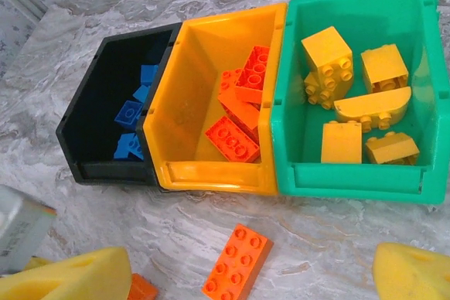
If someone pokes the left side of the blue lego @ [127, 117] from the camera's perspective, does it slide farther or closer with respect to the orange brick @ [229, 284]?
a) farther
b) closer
b

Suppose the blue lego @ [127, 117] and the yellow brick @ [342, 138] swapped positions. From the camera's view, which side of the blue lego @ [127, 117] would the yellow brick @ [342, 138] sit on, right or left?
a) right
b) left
b

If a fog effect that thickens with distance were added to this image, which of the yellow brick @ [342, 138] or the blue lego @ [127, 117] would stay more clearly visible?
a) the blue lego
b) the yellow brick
b

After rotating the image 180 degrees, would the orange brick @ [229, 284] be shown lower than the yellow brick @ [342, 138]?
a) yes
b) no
b

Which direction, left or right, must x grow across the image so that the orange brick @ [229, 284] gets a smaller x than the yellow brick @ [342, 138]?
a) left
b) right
b

